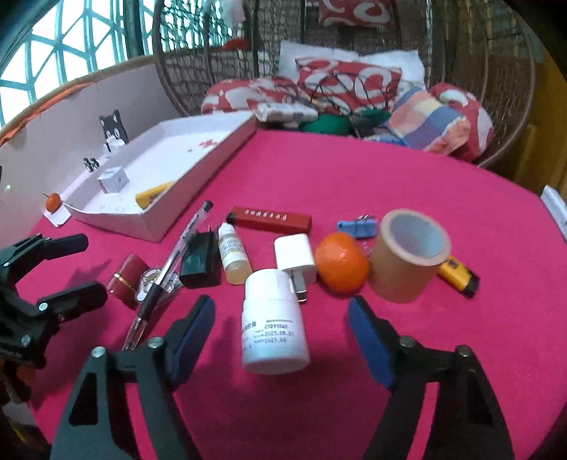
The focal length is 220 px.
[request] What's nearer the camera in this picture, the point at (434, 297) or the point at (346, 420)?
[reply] point at (346, 420)
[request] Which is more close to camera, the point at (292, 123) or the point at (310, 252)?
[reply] point at (310, 252)
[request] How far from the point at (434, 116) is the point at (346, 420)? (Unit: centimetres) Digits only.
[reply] 48.3
